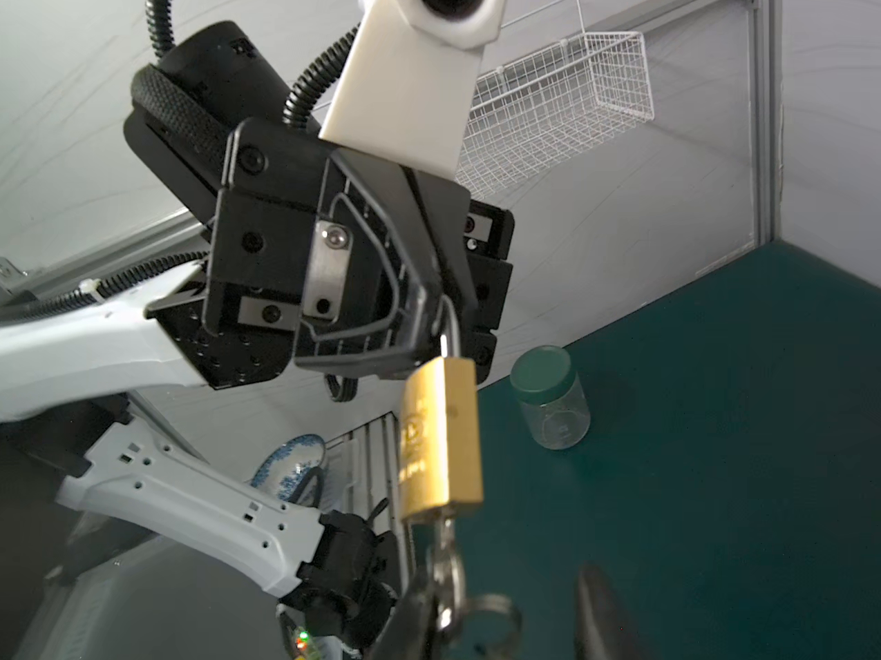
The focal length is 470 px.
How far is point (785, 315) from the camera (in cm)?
68.1
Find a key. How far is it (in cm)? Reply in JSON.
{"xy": [448, 574], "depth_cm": 8.2}
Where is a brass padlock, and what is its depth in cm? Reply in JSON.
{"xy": [440, 438], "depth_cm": 8.1}
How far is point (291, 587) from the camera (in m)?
0.415
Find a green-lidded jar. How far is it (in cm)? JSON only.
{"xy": [552, 398], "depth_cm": 56.8}
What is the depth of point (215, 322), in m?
0.153
